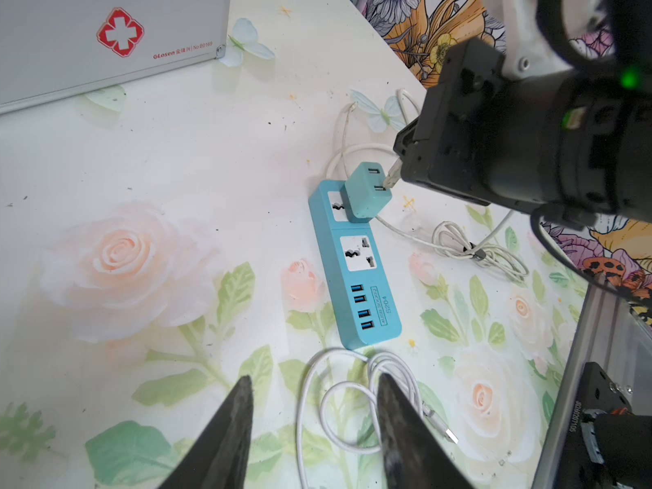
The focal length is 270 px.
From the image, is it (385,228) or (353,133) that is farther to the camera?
(353,133)

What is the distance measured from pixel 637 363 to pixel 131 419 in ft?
2.232

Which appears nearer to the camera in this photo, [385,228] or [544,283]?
[385,228]

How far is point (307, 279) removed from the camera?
0.274 meters

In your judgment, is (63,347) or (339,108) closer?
(63,347)

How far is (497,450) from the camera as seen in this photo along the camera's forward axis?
0.944ft

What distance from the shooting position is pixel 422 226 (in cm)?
37.6

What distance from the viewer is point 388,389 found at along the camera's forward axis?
0.088m

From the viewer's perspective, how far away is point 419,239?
1.175 feet

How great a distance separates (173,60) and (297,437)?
1.226ft

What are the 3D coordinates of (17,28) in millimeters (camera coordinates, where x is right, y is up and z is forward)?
(-221, 145, 185)

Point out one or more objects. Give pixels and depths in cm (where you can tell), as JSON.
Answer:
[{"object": "coiled white cable", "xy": [370, 391]}, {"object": "teal USB adapter", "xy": [364, 194], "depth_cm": 25.8}, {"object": "blue power strip", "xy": [359, 287], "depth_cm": 26.2}]

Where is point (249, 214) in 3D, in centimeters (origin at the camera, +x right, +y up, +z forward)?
(-7.8, 2.9, 27.6)

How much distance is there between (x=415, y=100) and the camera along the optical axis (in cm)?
50.4

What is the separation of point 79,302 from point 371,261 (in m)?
0.239

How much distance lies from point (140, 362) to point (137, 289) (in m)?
0.051

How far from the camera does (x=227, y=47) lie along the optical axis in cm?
36.1

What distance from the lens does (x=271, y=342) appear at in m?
0.236
